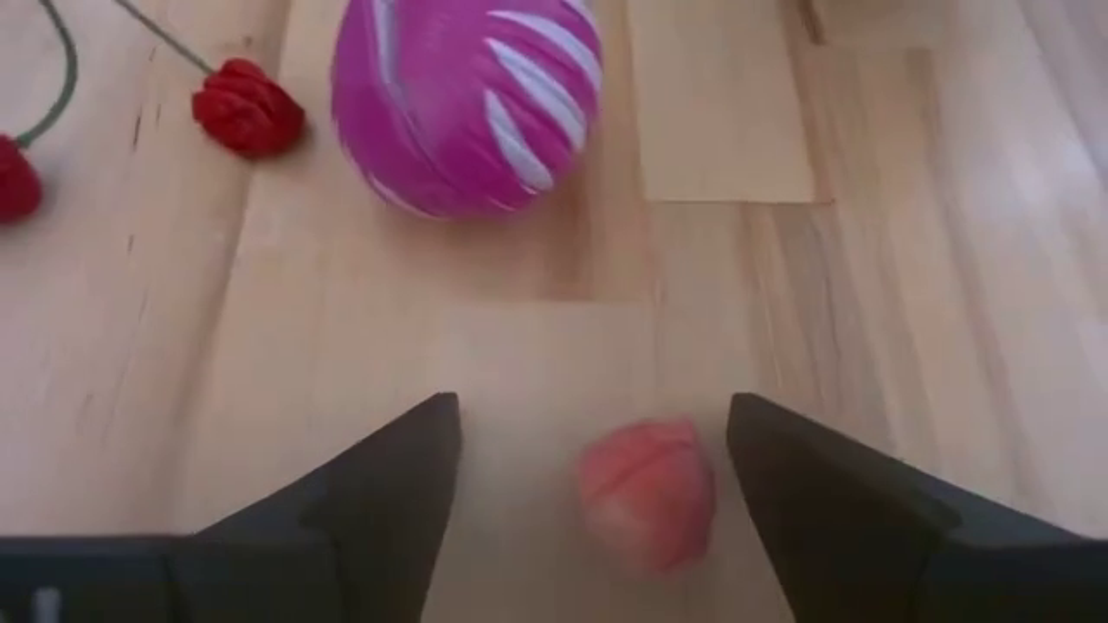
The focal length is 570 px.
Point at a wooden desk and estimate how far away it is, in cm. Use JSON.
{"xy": [866, 260], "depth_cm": 12.2}
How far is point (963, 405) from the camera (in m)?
0.11
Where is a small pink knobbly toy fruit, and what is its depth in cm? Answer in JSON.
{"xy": [644, 494], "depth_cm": 9.6}
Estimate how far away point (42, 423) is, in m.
0.10
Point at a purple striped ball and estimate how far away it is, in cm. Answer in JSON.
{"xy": [463, 96], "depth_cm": 9.2}
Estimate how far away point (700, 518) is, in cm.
9.8
